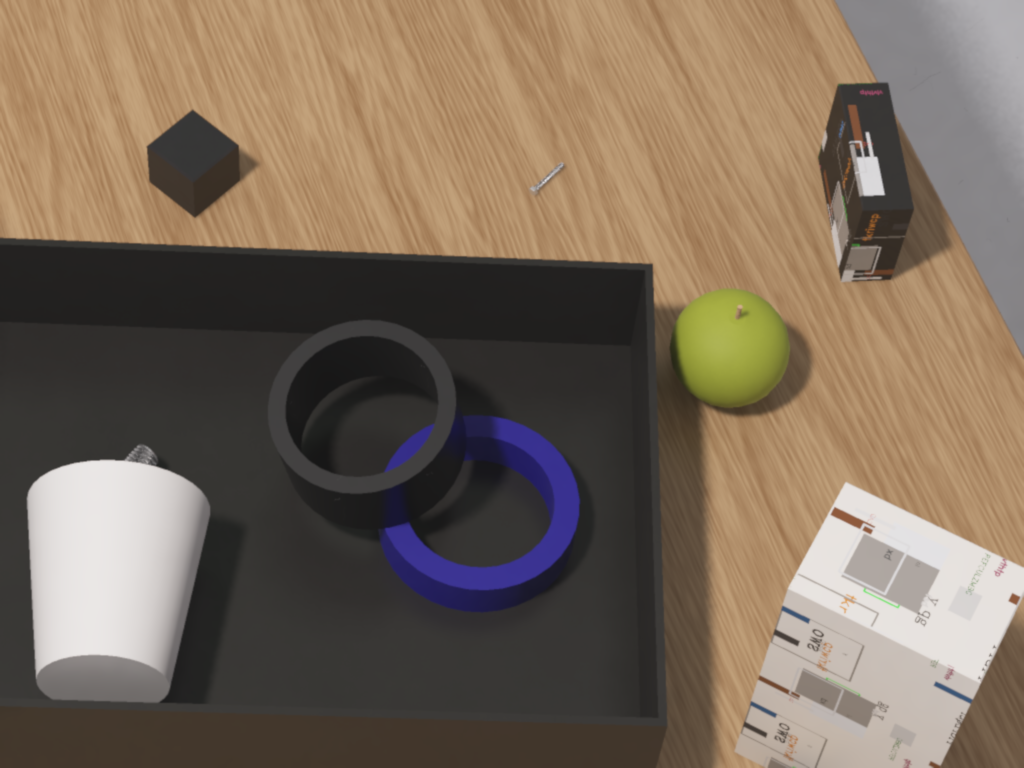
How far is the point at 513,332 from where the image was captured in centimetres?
144.2

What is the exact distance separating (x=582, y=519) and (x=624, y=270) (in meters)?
0.130

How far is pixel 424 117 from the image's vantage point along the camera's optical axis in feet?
5.014

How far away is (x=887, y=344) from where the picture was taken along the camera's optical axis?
1468 millimetres

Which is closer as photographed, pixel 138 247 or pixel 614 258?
pixel 138 247

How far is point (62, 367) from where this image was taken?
4.663ft

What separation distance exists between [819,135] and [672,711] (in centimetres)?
37.4

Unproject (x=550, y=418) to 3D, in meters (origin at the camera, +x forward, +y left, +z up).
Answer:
(1.425, -0.020, -0.018)

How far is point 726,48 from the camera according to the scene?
157.0 centimetres

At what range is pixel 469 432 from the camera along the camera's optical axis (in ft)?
4.557

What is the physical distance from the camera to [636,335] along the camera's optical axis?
1.423 meters

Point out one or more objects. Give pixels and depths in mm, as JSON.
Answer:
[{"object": "block", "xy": [193, 163], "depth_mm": 1457}, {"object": "cup", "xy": [112, 577], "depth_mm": 1268}]

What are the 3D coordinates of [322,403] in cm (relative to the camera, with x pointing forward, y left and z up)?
(142.0, 9.9, -1.0)

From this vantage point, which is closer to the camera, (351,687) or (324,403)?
(351,687)

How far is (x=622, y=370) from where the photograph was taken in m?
1.444

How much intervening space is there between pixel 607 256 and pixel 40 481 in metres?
0.353

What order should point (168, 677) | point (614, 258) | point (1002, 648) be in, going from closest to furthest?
point (168, 677) → point (1002, 648) → point (614, 258)

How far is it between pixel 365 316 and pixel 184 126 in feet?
0.493
